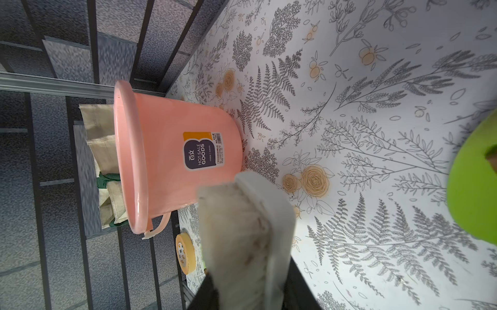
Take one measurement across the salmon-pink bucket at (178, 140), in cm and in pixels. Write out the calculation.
Actual size ~ 25.3 cm
Edge pixels: (118, 161), (241, 145)
Size in the image = sqrt((241 - 118)**2 + (161 - 145)**2) = 124 px
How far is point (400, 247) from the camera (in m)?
0.166
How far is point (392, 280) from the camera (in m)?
0.173
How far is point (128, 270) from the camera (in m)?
0.609
